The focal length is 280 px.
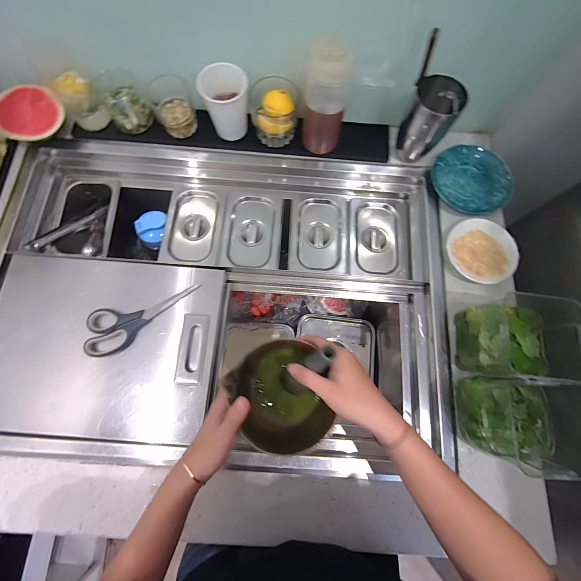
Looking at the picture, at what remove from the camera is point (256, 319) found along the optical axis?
0.716m

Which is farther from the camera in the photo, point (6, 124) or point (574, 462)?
point (6, 124)

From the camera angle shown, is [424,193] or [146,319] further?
[424,193]

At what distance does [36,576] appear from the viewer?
0.774 meters

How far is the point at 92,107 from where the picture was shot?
48.7 centimetres

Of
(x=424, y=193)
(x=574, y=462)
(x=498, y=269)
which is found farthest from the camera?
(x=424, y=193)

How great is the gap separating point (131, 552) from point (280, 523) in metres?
0.196

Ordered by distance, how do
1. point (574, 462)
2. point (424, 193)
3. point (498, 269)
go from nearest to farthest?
point (574, 462) < point (498, 269) < point (424, 193)

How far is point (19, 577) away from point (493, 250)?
136.6 cm

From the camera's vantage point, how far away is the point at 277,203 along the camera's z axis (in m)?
0.545

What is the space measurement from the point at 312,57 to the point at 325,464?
57.3 centimetres

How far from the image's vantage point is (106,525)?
376 mm

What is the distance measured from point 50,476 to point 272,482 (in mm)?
308

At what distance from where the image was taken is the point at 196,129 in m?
0.522

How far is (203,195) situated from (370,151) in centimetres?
33.3

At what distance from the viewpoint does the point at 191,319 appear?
44.9cm

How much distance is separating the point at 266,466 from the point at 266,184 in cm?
56.0

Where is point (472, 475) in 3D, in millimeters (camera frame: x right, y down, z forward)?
(262, 266, 405)

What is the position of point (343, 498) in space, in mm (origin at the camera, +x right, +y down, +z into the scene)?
(74, 291, 394)

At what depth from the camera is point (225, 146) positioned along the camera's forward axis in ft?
1.799

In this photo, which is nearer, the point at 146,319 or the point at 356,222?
the point at 146,319

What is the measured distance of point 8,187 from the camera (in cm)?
49.5

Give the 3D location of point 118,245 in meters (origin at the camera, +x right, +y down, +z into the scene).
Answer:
(-0.369, -0.097, 0.606)
